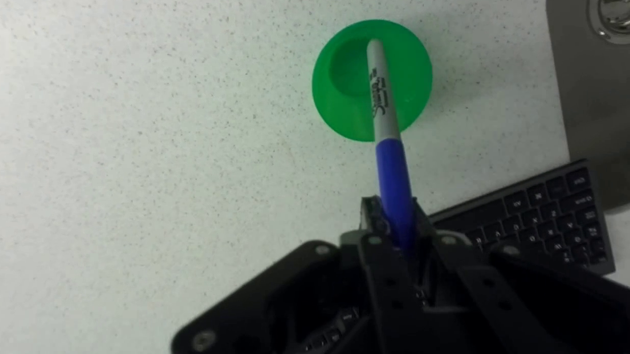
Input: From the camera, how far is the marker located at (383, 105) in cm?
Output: 19 cm
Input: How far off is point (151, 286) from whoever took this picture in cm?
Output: 40 cm
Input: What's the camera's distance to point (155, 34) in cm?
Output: 30 cm
